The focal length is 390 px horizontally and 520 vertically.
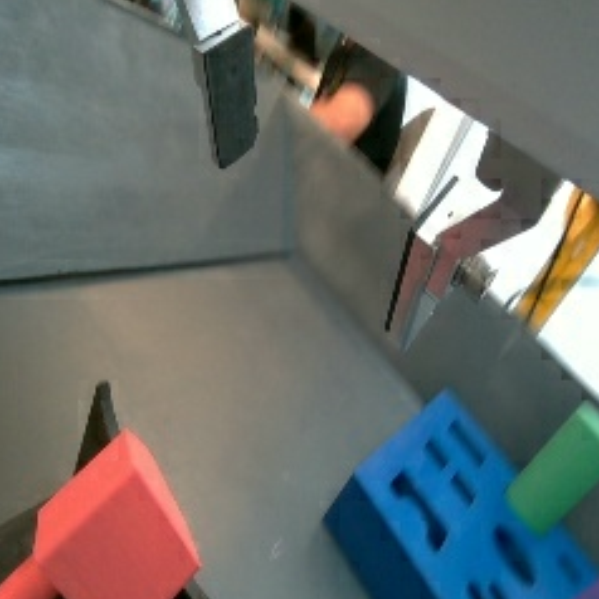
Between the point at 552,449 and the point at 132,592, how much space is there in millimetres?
383

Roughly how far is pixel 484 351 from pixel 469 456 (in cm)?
13.3

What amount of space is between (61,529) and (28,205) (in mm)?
257

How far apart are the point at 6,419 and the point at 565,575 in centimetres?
48.0

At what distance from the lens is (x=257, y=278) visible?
52.9cm

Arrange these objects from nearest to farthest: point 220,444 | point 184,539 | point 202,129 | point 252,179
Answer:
point 184,539 < point 220,444 < point 202,129 < point 252,179

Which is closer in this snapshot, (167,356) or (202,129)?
(167,356)

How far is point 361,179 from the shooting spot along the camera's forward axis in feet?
1.927

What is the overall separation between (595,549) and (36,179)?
0.645 meters

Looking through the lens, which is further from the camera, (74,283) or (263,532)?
(74,283)

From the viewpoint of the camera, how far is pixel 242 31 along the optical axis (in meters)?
0.142

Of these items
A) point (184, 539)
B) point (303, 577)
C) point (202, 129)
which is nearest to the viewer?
point (184, 539)

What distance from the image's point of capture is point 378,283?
1.881ft

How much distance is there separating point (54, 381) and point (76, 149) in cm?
16.9

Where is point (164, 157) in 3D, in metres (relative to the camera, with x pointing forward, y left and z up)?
(0.436, 0.151, 0.120)

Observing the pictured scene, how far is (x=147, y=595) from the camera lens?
0.158 m

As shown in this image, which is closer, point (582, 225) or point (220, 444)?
point (220, 444)

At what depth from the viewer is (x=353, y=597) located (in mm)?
300

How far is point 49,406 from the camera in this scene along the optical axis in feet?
0.869

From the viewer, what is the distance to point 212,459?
1.019ft

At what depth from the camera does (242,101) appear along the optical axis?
0.502ft

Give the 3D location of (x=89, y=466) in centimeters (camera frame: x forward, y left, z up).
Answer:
(16.1, 8.7, -5.2)

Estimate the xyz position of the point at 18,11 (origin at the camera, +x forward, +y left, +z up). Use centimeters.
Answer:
(32.5, 23.7, 18.3)
